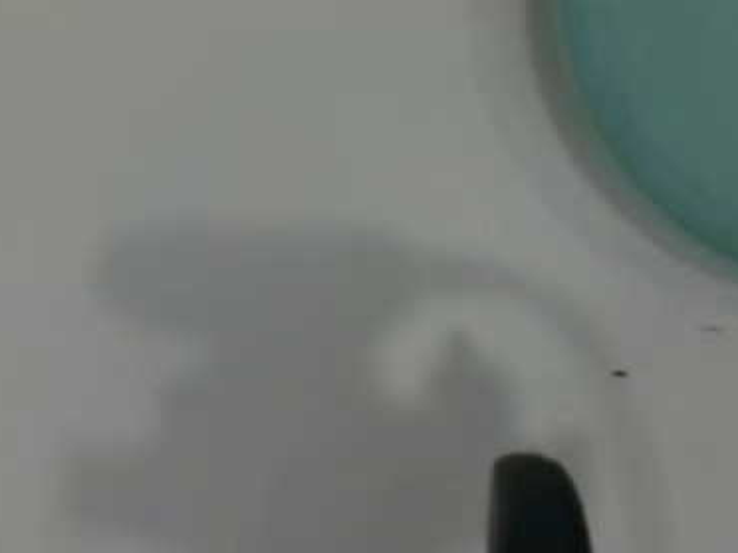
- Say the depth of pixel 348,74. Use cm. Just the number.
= 38.0
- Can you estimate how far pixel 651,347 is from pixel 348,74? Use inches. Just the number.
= 5.0
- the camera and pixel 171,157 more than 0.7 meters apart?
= no
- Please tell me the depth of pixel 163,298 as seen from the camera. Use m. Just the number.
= 0.374
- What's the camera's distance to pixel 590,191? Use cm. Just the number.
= 38.2
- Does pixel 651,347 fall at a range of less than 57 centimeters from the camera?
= yes
